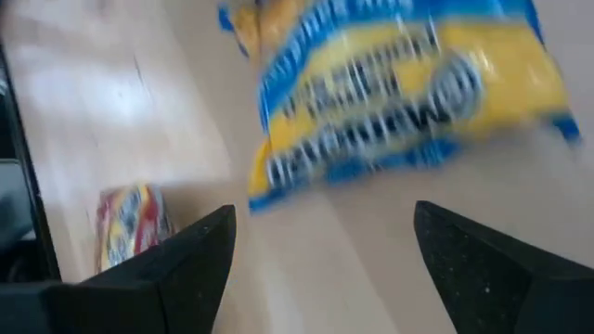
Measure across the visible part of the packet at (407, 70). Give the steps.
True span ≈ 10.6 cm
Opposite edges: (258, 103), (542, 41)
Span in pixels = √((542 - 258)² + (103 - 41)²) = 291 px
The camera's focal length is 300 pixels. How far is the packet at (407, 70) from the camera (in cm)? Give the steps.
Distance from the camera = focal length · true span / span in pixels = 300 · 10.6 / 291 = 10.9 cm
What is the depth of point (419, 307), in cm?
13.7
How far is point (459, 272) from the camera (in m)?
0.08
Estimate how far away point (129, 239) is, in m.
0.18
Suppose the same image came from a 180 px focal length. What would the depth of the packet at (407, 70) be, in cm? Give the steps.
Distance from the camera = focal length · true span / span in pixels = 180 · 10.6 / 291 = 6.6 cm
